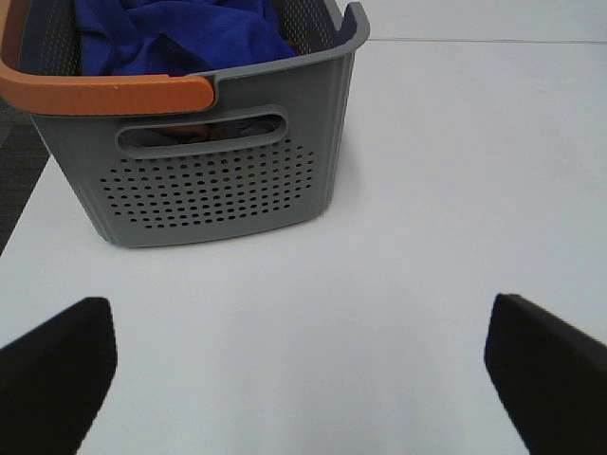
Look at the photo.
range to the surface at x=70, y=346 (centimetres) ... 10
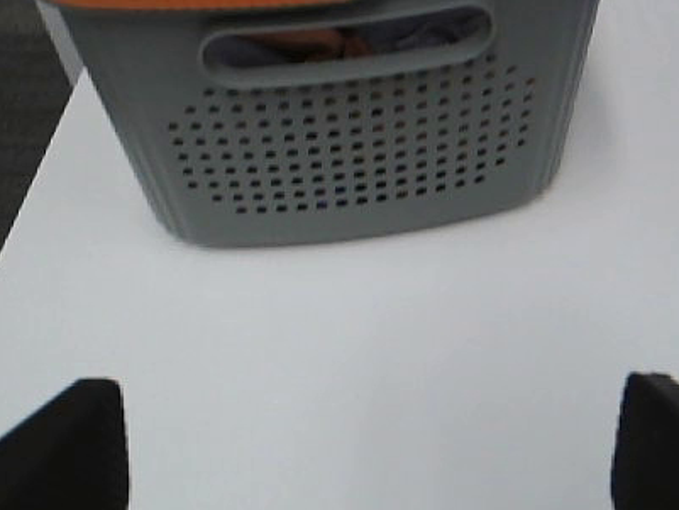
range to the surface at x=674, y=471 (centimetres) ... 10
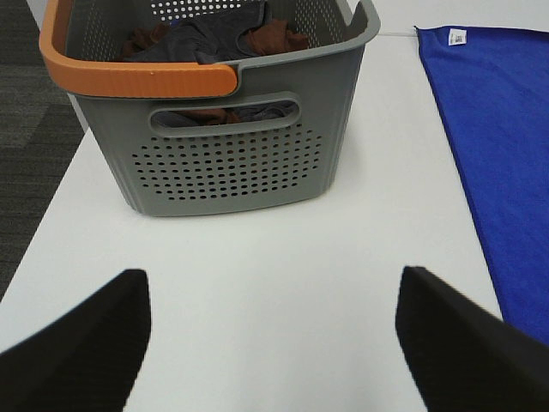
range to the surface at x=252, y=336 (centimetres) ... 36
